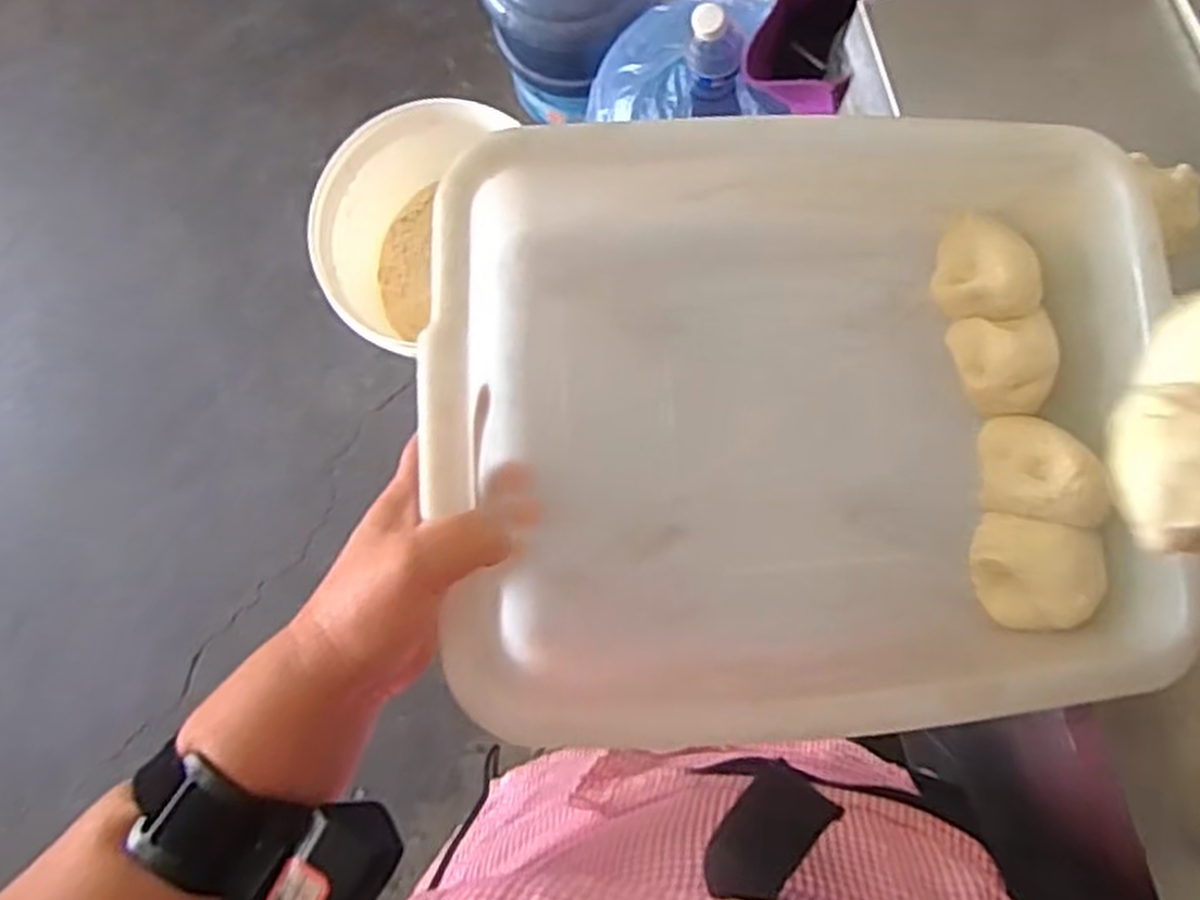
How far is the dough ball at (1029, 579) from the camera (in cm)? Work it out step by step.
Edge pixels: (969, 571), (1107, 571)
Real size ≈ 7.1 cm
Size in pixels = 1107 - 969 = 138 px
Focal length ≈ 860 px
Distance = focal length * real size / size in pixels = 860 * 7.1 / 138 = 44.2 cm
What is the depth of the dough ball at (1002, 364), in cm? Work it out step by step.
Edge pixels: (946, 348), (1059, 348)
Real size ≈ 6.1 cm
Size in pixels = 1059 - 946 = 113 px
Distance = focal length * real size / size in pixels = 860 * 6.1 / 113 = 46.4 cm
